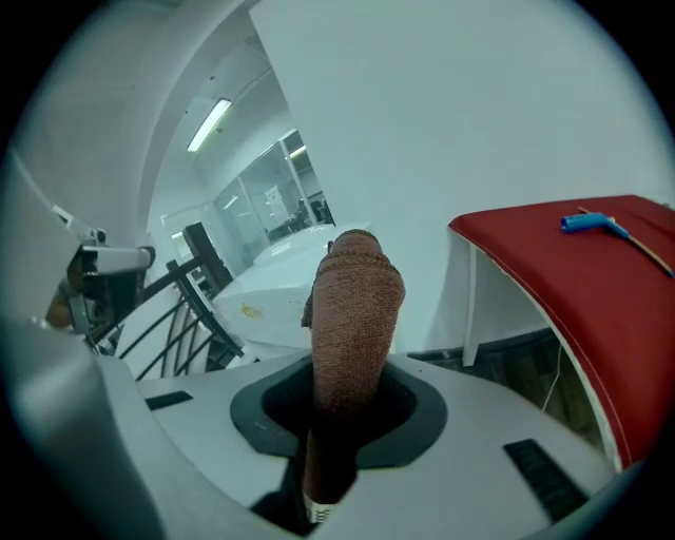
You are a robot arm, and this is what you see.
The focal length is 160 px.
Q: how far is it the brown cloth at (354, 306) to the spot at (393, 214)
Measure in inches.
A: ~19.2 inches
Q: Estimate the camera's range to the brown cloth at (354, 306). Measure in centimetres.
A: ~6.6 centimetres
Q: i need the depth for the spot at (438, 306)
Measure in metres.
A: ~0.576 metres
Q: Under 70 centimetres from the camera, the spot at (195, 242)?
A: nope
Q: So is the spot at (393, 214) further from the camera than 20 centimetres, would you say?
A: yep
